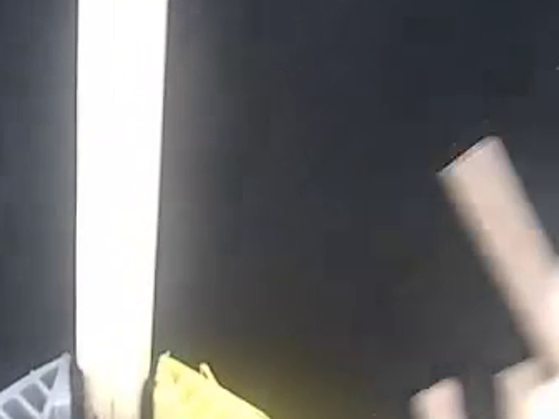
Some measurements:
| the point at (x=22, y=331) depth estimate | 6.1 inches. |
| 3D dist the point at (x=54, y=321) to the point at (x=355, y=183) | 2.9 inches. |
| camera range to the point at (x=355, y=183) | 6.9 inches. |
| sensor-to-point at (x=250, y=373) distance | 6.7 inches. |
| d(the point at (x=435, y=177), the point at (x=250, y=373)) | 2.4 inches. |
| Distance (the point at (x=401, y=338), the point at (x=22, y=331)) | 3.5 inches. |
